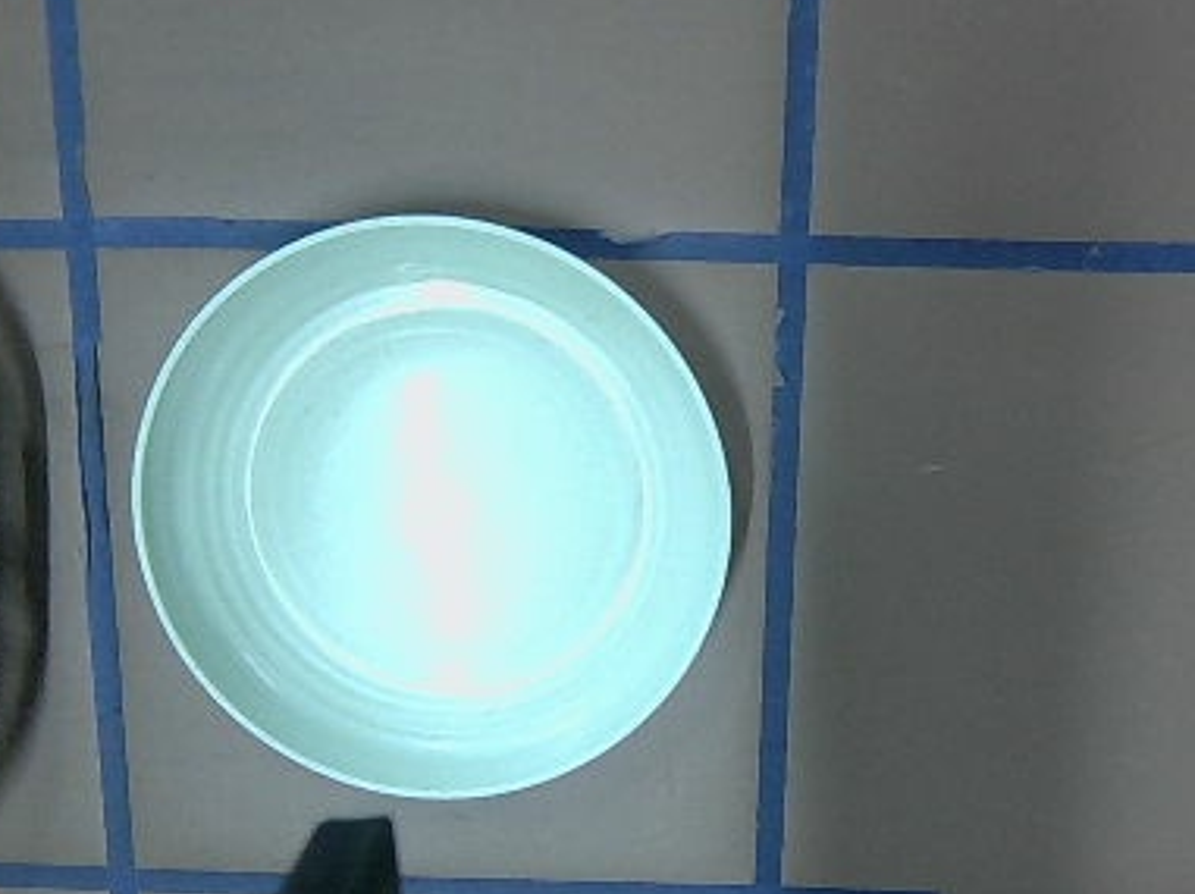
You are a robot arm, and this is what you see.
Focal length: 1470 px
With the gripper opened to 48 centimetres, will the plate @ (437,509) fit between the fingers?
[A] No
[B] Yes
[B]
Report the depth value at the plate @ (437,509).
[A] 33.8 centimetres
[B] 50.1 centimetres
[B]
